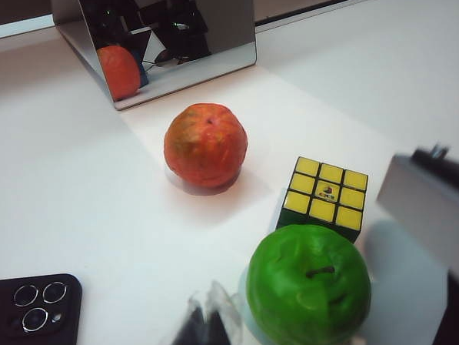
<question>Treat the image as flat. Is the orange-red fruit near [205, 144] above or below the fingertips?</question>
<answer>above</answer>
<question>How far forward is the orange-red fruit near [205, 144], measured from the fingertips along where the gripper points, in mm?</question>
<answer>197</answer>
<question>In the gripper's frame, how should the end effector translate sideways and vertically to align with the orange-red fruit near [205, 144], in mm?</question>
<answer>left by 19 and down by 30</answer>
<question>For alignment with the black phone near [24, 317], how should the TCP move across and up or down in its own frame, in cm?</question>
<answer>left by 13.7 and down by 11.5</answer>
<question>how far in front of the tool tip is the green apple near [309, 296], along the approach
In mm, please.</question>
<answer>78</answer>
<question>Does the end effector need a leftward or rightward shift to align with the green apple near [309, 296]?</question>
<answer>right</answer>
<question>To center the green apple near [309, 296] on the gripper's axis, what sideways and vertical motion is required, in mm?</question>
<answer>right by 48 and down by 73</answer>
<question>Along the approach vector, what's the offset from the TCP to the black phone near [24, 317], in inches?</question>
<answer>3.8</answer>
